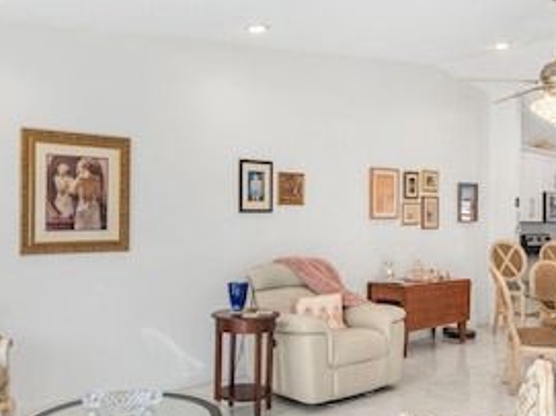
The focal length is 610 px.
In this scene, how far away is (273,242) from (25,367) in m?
2.14

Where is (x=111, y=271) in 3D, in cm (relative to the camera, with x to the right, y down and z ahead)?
(-119, 47, 449)

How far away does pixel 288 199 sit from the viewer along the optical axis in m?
5.34

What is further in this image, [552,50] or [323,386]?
[552,50]

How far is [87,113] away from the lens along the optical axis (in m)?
4.40

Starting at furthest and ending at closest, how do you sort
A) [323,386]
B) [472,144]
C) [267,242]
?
[472,144] > [267,242] > [323,386]

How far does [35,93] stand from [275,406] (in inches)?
108

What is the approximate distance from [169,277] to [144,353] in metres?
0.60

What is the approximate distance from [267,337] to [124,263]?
1.19 metres

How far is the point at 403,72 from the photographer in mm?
6167

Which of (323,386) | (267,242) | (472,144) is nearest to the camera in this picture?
(323,386)

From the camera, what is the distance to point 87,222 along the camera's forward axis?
14.4ft

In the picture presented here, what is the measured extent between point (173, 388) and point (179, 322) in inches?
20.0

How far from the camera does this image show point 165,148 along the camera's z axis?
4713 millimetres

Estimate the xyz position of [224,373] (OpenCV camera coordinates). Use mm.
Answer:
(-418, 1350, 4874)

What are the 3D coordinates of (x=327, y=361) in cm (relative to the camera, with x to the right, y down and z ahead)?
(36, 110, 425)

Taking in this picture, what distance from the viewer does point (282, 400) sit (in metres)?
4.54

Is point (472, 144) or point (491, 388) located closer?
point (491, 388)

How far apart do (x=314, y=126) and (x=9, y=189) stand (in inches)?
102

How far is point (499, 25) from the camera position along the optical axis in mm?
4394

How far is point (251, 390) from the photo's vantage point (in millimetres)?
4409

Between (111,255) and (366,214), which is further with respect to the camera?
(366,214)

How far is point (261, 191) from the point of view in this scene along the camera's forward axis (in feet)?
17.0
